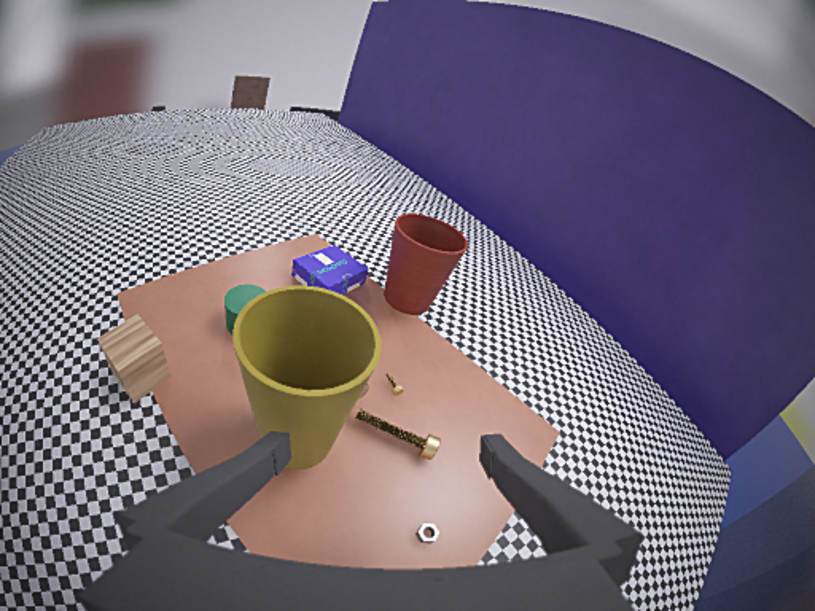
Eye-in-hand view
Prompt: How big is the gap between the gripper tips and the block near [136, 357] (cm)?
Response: 18.5 centimetres

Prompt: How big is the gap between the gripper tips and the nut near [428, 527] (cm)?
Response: 10.7 centimetres

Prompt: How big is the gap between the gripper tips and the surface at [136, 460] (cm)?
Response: 18.3 centimetres

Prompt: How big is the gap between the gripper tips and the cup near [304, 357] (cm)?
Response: 9.6 centimetres

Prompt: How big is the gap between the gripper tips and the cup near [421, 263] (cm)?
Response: 21.1 centimetres

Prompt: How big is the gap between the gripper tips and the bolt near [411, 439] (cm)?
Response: 10.8 centimetres

